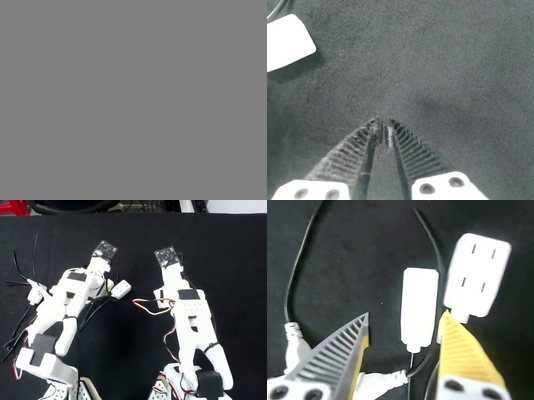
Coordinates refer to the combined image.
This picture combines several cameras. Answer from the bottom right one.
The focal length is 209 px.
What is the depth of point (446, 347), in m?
0.099
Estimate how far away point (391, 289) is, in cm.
15.9
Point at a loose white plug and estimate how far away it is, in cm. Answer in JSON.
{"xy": [418, 300], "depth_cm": 13.3}
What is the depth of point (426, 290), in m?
0.132
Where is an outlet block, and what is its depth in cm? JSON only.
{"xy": [476, 293], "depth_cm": 13.1}
